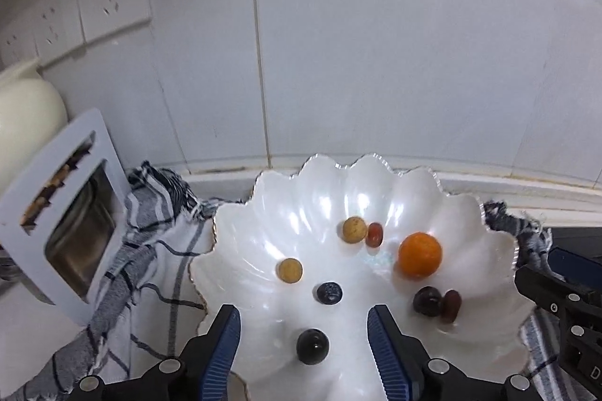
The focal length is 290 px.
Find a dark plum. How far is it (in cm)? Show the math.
Pixel: (313, 346)
Opposite edges: (296, 347), (329, 347)
Size in the image = 329 - 296 = 33 px
True size ≈ 2.6 cm
Distance from the camera = focal length * true size / size in the image = 290 * 2.6 / 33 = 22.8 cm
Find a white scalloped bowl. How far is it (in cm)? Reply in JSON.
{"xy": [260, 218], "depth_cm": 28.1}
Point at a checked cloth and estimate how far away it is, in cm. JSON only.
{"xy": [156, 294], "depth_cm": 26.2}
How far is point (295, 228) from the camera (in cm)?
30.0
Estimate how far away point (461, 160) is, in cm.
33.5
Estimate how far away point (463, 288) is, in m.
0.26
